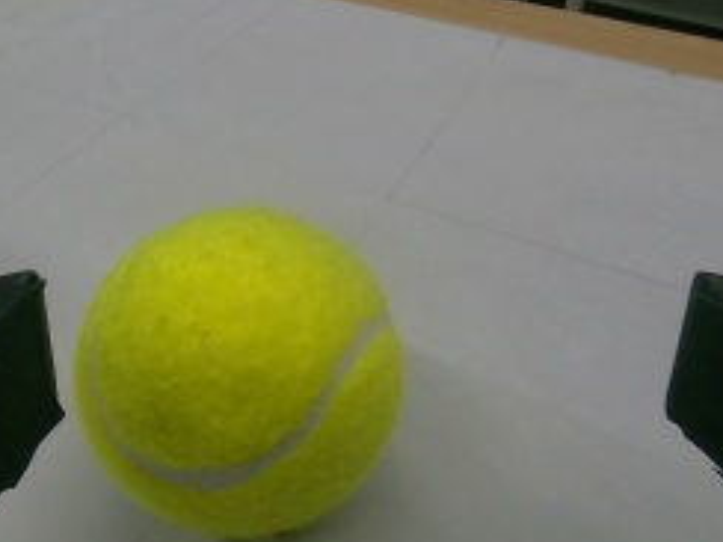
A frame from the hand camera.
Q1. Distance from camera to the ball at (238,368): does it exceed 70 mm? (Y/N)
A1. Y

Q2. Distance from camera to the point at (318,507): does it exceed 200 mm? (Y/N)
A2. N

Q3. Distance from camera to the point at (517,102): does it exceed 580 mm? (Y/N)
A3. N

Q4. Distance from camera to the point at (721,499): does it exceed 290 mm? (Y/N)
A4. N

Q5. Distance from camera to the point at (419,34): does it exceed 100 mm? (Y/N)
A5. Y

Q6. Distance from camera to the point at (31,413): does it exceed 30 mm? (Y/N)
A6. Y

